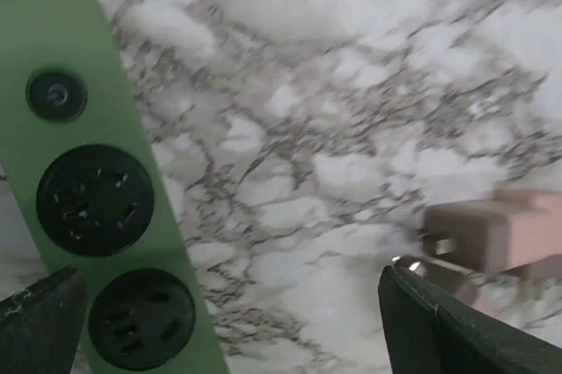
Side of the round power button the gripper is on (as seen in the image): right
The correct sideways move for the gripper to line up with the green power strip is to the left.
